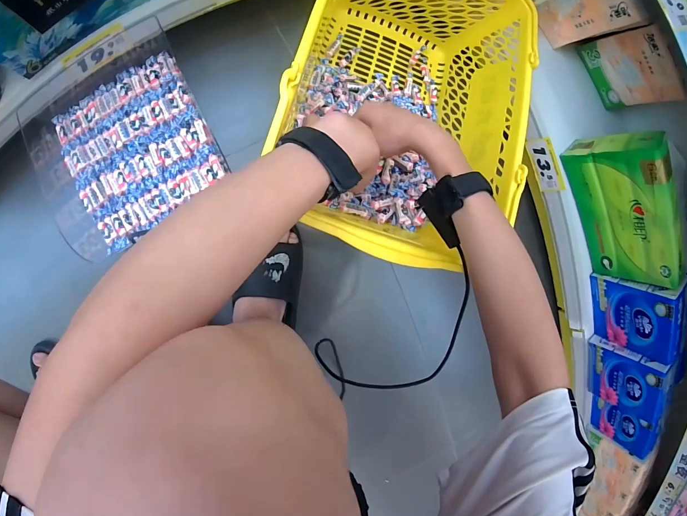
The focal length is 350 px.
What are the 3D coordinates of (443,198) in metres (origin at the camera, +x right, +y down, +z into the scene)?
(0.100, -0.060, 0.331)

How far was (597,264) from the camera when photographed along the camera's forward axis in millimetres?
578

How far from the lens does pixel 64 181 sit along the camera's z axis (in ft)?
1.34

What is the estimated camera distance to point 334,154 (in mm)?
241

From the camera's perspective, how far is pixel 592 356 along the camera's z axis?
619 millimetres

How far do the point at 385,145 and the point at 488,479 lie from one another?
343 millimetres

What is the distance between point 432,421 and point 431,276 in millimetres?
355

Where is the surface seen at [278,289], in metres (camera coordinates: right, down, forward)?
(-0.095, 0.047, 0.503)

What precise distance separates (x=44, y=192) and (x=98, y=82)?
0.20 m

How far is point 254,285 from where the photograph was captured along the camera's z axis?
484 mm

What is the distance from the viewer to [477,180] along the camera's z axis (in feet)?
1.01

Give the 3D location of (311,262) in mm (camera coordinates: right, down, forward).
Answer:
(-53, 8, 583)

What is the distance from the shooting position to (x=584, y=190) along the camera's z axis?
52.6 cm

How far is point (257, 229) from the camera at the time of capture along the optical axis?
20.1cm

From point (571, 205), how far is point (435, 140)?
0.41 m

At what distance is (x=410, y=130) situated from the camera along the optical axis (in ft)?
1.13

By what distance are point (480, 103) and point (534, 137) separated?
14.2 cm

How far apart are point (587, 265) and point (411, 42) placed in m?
0.56
